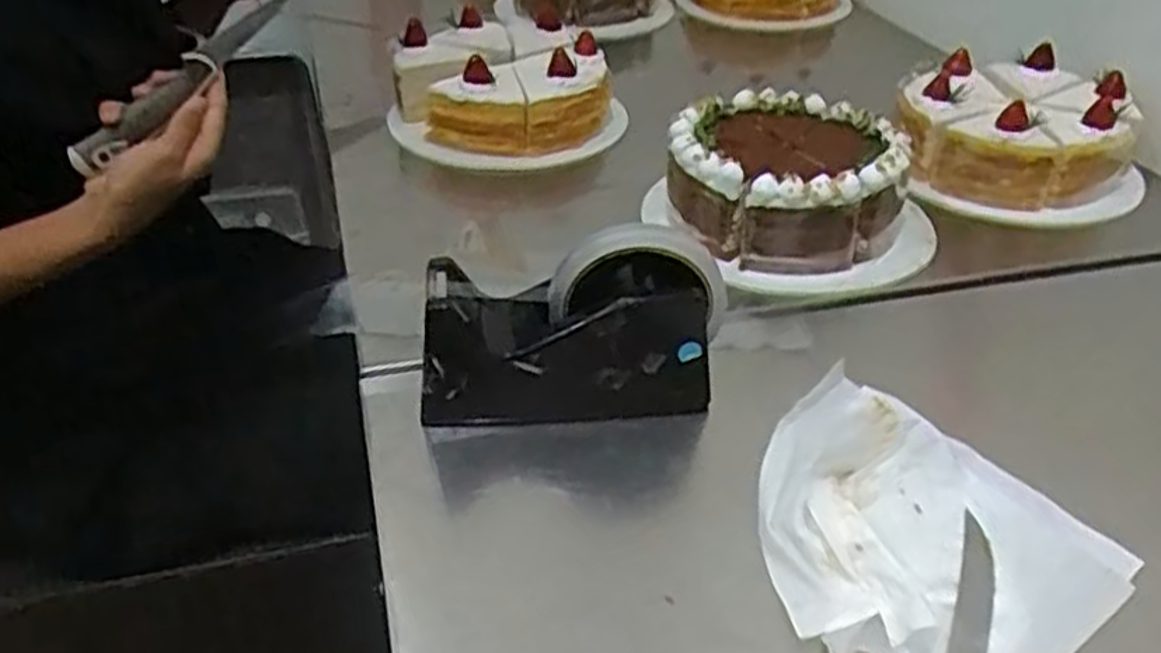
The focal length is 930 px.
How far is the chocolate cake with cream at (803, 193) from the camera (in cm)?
67.5
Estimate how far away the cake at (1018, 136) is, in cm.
75.7
